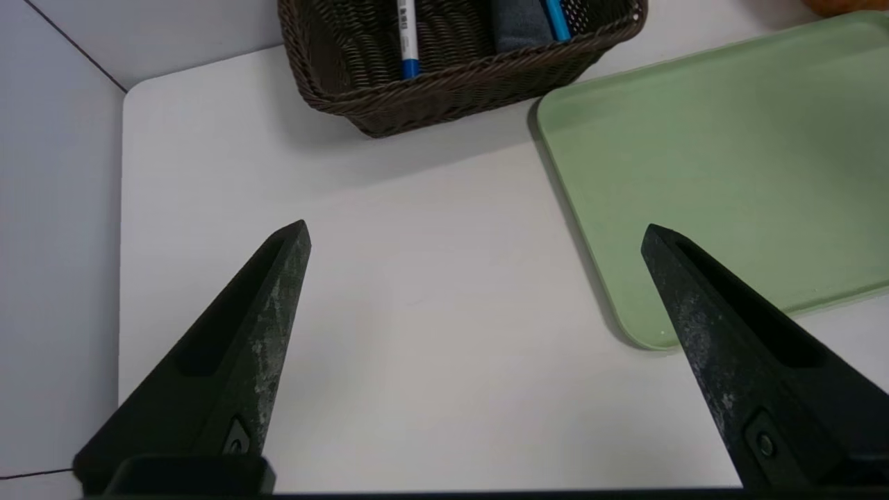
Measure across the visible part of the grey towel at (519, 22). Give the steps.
Physical size: about 5.1 cm
Edge pixels: (494, 26), (548, 19)
Apparent size = sqrt((548 - 494)^2 + (26 - 19)^2) = 54 px
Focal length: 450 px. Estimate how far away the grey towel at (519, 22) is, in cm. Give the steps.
Distance from the camera = focal length * physical size / apparent size = 450 * 5.1 / 54 = 42.5 cm
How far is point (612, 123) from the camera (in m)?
0.440
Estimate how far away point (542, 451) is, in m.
0.339
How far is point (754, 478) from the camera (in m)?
0.081
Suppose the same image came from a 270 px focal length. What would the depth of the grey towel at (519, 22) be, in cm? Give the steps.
Distance from the camera = focal length * physical size / apparent size = 270 * 5.1 / 54 = 25.5 cm
